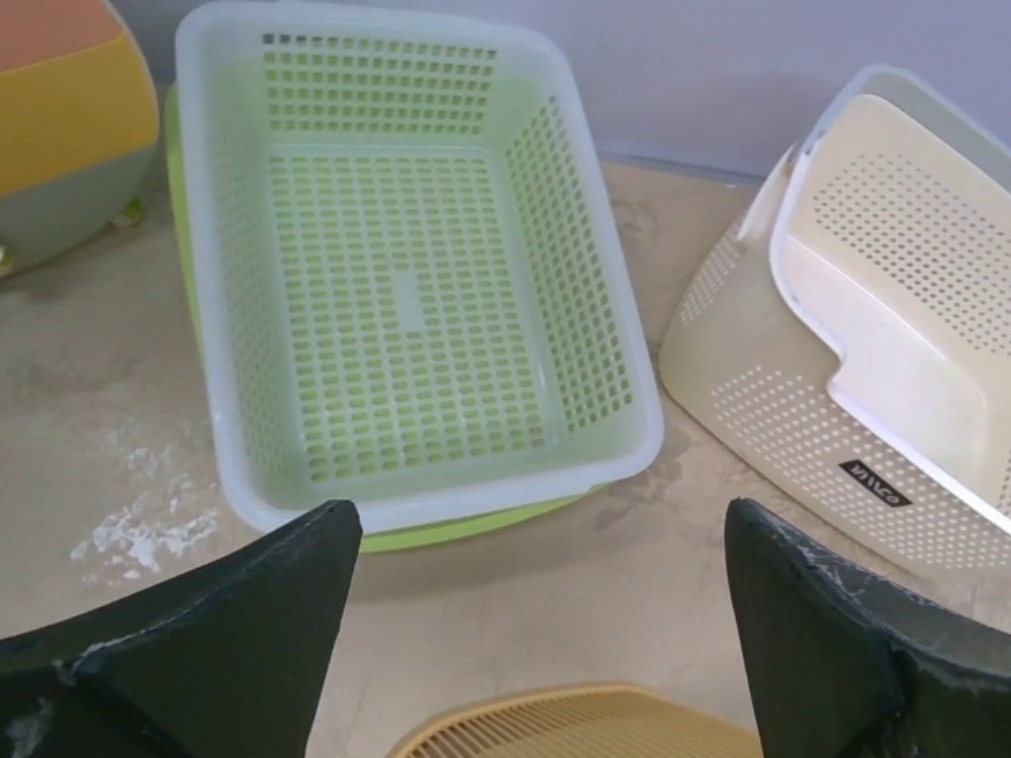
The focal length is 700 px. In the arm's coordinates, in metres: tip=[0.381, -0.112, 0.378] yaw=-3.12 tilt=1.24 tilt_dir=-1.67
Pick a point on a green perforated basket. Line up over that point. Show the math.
Green perforated basket: at (401, 277)
Where the gripper would land: (382, 619)
Offset right in the picture ~ -0.014 m, after correcting for the viewing angle (in raw pixels, the point is right of the landing spot)
Offset up in the picture ~ 0.247 m
Picture right, in the arm's axes = (cos(yaw), sin(yaw)) = (cos(-3.12), sin(-3.12)) = (-1.000, -0.022)
Picture up, in the arm's axes = (-sin(yaw), cos(yaw)) = (0.022, -1.000)
Move = offset right * picture right + offset up * picture up = -0.014 * (-1.000, -0.022) + 0.247 * (0.022, -1.000) = (0.019, -0.247) m
New position = tip + move = (0.381, -0.112) + (0.019, -0.247) = (0.400, -0.359) m
Distance to move = sqrt(0.019**2 + (-0.247)**2) = 0.248 m
Lined up before moving (within 0.02 m)? 0.248 >= 0.02, so no
